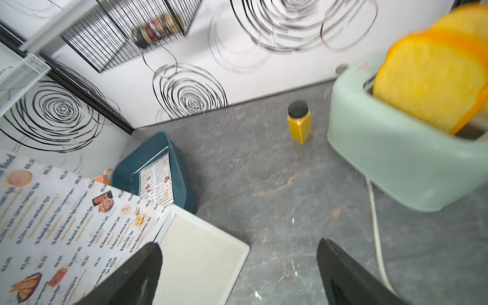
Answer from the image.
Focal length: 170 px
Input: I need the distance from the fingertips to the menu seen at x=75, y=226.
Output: Close to 23.6 cm.
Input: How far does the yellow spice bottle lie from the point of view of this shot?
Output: Around 38.2 cm.
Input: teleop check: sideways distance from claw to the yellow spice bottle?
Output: 13.1 cm right or so.
